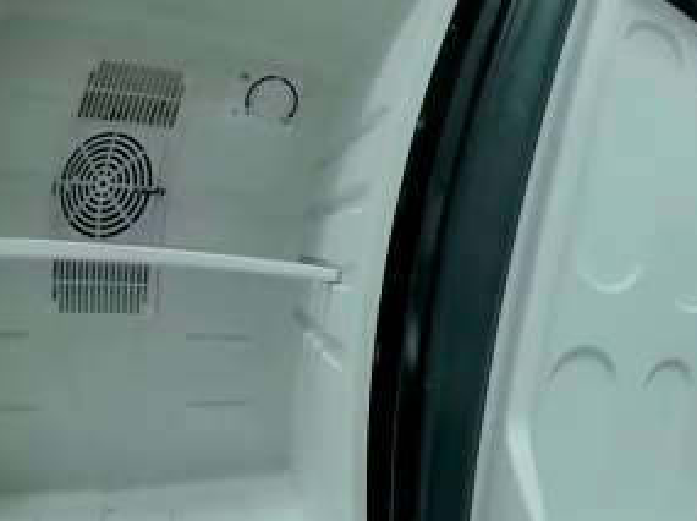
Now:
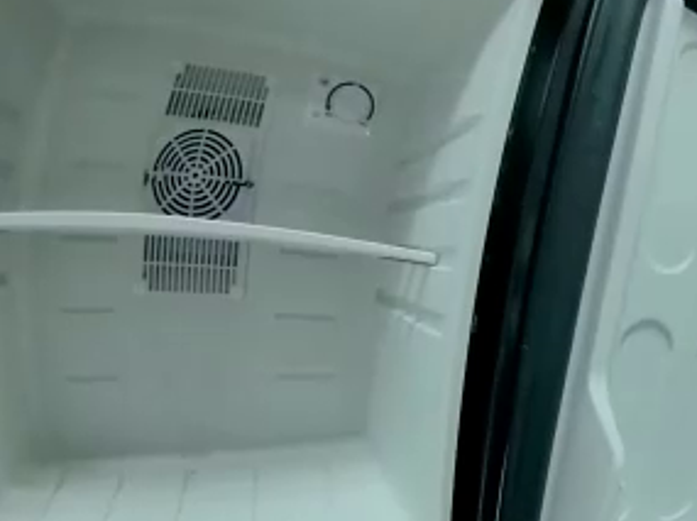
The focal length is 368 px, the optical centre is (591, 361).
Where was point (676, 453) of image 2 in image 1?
[623, 493]
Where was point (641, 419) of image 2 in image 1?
[580, 459]
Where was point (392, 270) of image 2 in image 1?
[303, 286]
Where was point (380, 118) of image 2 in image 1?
[303, 115]
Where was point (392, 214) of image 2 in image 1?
[309, 221]
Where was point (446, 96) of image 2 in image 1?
[362, 87]
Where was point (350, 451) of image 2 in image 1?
[275, 484]
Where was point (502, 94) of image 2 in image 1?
[413, 79]
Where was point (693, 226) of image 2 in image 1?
[638, 234]
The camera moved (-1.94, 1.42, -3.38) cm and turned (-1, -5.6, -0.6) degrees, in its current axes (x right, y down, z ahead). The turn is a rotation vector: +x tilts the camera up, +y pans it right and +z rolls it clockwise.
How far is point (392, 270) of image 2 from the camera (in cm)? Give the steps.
Match in image 1: (303, 286)
Lens distortion: too large to triangulate
Estimated depth ≈ 28.8 cm
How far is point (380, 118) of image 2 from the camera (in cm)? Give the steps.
Match in image 1: (303, 115)
Lens distortion: too large to triangulate
Estimated depth ≈ 29.5 cm
